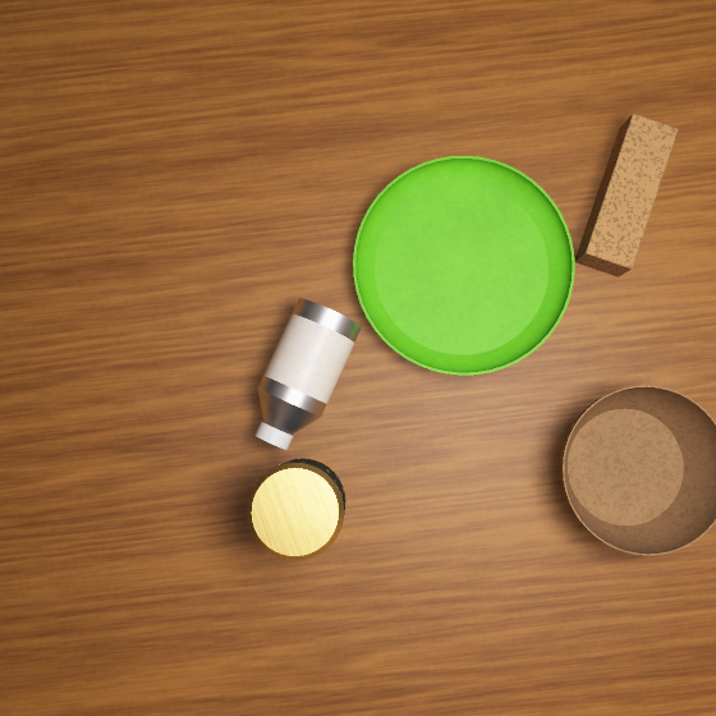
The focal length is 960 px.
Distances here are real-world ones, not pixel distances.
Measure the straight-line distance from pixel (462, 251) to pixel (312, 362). 6.8 inches
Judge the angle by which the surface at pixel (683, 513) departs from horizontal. 69 degrees
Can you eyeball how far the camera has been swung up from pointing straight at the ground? 4 degrees
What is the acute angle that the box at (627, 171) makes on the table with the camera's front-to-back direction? 18 degrees
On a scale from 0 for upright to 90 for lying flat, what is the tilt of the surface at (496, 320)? 90 degrees
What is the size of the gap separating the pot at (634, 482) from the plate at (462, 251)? 2.6 inches
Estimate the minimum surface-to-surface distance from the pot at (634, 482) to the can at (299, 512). 7.0 inches
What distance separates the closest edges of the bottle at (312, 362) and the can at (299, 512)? 0.4 inches
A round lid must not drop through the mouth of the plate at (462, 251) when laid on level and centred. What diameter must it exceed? 7.3 inches
